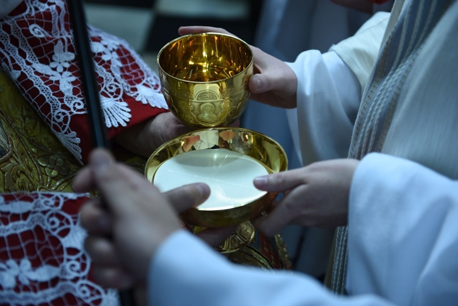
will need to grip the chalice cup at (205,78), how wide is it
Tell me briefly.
In reality, the chalice cup at (205,78) is 4.4 inches wide.
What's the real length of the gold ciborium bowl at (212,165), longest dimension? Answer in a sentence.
Measured along its longest side, the gold ciborium bowl at (212,165) is about 6.1 inches.
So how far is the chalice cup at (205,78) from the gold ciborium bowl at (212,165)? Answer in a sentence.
Measured point to point, the chalice cup at (205,78) and the gold ciborium bowl at (212,165) are 6.4 inches apart.
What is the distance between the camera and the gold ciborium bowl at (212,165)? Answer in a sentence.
Seen from the camera, the gold ciborium bowl at (212,165) lies at a depth of 33.8 inches.
